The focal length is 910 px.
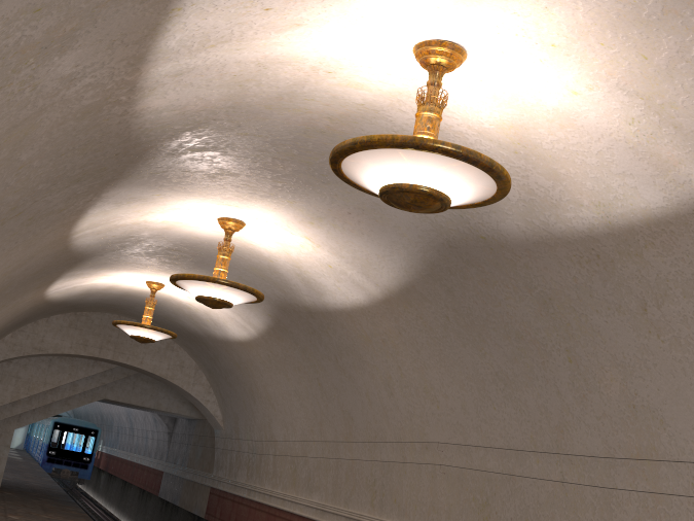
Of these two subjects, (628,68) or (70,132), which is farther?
(70,132)

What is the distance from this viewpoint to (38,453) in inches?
1622

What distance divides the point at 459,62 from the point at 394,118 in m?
1.13

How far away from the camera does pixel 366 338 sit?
1070cm

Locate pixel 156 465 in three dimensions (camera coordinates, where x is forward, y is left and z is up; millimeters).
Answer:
(25817, 5446, -5874)

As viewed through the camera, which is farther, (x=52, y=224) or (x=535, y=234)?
(x=52, y=224)

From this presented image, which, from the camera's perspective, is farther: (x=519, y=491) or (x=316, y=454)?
(x=316, y=454)

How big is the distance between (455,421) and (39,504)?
12183 mm

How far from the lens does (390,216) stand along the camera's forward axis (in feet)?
26.3

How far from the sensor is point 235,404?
1754 cm

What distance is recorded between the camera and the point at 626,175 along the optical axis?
5659 millimetres

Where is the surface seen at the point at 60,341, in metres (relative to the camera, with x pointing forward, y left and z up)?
(17.94, 5.71, -1.61)

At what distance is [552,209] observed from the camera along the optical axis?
6.44 meters

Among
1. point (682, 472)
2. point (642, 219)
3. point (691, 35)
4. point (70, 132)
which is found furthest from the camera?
point (682, 472)

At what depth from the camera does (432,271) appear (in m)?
8.42

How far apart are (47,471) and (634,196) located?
120 ft

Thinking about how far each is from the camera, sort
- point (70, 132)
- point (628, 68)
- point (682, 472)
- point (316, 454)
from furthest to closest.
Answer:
point (316, 454) > point (682, 472) > point (70, 132) > point (628, 68)

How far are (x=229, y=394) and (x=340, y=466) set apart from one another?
5.58 meters

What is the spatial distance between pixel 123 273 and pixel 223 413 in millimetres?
6100

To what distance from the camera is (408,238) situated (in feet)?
26.9

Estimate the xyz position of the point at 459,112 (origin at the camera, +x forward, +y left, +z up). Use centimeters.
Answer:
(593, -72, 95)

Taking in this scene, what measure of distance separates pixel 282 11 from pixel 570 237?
2.90 m

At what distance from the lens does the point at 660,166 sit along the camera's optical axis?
5403mm
